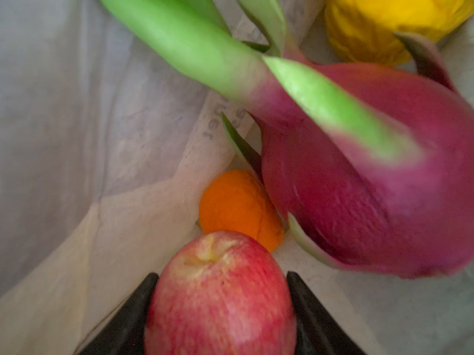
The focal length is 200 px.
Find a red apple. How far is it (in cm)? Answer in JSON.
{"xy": [220, 308], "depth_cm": 6.3}
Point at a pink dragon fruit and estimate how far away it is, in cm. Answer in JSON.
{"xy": [378, 169], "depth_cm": 6.2}
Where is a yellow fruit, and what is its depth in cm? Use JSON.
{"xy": [363, 22], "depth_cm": 9.6}
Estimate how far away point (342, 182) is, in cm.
7.1
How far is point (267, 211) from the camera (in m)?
0.14
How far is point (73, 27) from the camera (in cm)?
5.7
